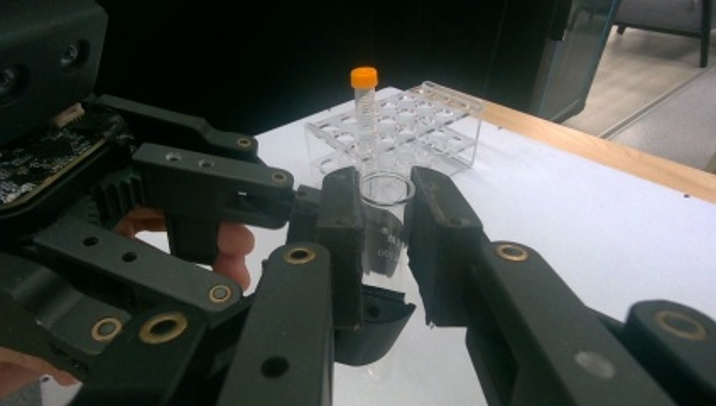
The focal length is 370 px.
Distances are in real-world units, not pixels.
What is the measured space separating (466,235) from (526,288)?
0.056ft

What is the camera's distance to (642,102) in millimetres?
2105

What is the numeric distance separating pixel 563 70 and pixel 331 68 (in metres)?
1.02

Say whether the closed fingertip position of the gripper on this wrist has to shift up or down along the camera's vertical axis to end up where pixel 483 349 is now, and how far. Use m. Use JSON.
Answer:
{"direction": "down", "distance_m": 0.024}

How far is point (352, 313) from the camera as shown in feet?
0.25

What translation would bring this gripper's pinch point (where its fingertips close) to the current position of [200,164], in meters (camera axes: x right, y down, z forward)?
(-0.060, -0.019, 0.007)

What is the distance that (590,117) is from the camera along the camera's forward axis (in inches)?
77.61

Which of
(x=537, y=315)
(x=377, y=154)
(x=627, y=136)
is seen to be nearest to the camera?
(x=537, y=315)

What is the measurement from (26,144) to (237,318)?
0.284ft

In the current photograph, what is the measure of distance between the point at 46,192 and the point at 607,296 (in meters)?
0.31

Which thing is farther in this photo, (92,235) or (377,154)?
(377,154)

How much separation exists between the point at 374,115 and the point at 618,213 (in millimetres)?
236

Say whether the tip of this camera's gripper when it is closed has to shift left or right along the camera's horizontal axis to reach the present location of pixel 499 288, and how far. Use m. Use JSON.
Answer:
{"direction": "right", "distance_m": 0.017}

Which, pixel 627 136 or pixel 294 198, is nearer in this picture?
pixel 294 198

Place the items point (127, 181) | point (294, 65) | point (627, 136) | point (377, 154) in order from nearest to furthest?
point (127, 181) → point (377, 154) → point (294, 65) → point (627, 136)

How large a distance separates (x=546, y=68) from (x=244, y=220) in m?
1.57

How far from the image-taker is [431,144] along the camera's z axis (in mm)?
373

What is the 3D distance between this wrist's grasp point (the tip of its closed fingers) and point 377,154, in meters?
0.18

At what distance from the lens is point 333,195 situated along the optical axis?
0.09 meters

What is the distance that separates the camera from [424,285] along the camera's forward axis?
0.09 meters

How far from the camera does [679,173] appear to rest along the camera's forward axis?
0.40 m

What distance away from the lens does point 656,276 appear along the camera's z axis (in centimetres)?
27.0

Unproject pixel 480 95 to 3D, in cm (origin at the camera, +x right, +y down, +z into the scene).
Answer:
(46.6, -40.7, 139.0)

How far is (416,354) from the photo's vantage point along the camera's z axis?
230 millimetres

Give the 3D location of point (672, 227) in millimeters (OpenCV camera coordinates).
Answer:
(268, 21, 309)

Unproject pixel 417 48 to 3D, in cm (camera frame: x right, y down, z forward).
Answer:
(23.6, -60.4, 143.3)
